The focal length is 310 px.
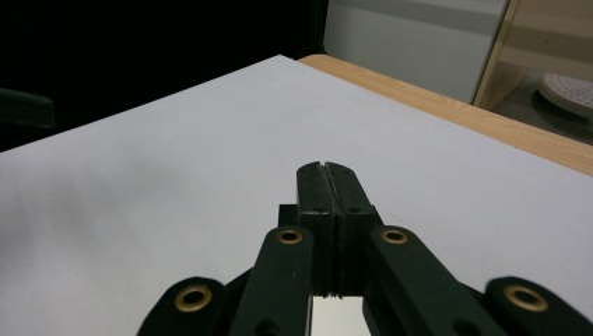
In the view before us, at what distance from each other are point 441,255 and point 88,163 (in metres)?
0.368

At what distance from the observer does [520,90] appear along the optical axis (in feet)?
5.464

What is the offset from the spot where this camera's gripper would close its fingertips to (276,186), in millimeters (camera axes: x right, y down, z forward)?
(-28, 12, 185)

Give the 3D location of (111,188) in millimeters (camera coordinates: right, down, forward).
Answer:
(-187, 21, 306)

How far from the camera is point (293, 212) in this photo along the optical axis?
88mm

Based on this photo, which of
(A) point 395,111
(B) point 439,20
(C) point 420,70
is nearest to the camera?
(A) point 395,111

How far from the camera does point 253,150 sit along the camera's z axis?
1.132 feet

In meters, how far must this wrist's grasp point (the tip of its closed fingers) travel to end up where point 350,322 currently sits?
0.105

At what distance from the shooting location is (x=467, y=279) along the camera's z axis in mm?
216

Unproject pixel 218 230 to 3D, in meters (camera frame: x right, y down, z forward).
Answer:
(-0.066, 0.054, 0.260)

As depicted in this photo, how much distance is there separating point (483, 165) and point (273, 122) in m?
0.240

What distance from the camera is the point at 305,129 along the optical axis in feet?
1.221

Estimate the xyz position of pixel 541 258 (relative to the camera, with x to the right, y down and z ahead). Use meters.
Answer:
(0.184, 0.068, 0.226)

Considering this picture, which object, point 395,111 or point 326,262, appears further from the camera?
point 395,111

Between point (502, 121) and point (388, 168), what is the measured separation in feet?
0.692

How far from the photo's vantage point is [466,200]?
273 mm

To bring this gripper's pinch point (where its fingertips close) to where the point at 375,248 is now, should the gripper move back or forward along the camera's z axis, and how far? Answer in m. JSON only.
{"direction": "back", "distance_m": 0.048}

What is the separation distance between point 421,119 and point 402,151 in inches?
3.00

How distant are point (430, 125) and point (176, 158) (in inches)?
11.77

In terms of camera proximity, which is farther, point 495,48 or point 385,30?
point 385,30

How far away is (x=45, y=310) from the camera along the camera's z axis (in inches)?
8.34

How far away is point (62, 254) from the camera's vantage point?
24.8cm

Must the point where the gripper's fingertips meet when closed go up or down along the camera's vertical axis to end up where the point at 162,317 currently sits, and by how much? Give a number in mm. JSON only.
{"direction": "down", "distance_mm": 19}

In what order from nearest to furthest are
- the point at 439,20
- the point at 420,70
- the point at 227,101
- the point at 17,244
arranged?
the point at 17,244 → the point at 227,101 → the point at 439,20 → the point at 420,70

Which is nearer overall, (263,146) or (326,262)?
(326,262)

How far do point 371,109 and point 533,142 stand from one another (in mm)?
196

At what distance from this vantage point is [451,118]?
410 mm
